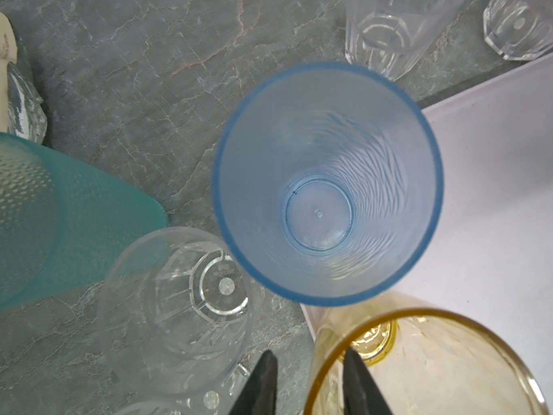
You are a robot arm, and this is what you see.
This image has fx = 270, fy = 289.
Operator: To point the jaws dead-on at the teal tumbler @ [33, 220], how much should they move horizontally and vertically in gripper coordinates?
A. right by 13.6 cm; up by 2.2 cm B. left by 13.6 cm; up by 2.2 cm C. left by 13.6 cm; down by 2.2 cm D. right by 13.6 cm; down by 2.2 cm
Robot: B.
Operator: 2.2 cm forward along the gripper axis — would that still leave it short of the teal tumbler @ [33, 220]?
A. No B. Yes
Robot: B.
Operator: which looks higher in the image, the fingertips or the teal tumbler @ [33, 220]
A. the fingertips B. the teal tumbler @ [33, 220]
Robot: B.
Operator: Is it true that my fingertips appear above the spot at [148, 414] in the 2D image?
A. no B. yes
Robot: B.
